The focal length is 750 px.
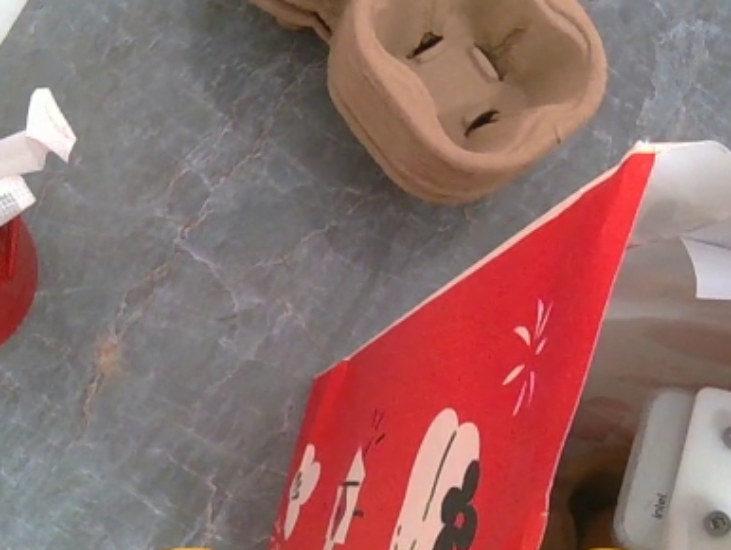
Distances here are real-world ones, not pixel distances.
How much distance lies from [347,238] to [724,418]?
0.770 feet

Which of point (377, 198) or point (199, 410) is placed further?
point (377, 198)

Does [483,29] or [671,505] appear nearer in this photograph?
[671,505]

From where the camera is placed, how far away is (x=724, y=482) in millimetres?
163

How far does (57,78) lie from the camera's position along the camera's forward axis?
36.7cm

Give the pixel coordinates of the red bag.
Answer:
(438, 478)

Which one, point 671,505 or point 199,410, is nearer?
point 671,505

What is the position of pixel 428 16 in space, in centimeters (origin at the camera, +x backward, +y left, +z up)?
(-34.8, -3.0, 11.9)

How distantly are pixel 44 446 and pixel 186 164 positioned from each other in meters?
0.146

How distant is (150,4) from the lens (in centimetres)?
38.8

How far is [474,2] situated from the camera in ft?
1.166

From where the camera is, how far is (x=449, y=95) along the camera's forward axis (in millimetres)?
357

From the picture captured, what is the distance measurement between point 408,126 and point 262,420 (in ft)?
0.487

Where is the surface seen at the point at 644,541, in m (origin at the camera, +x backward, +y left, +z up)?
(-0.167, -0.065, -0.061)

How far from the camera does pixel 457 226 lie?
0.394 meters

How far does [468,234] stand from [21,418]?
23.1 cm

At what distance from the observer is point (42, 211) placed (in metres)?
0.348

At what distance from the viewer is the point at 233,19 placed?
39.7 centimetres
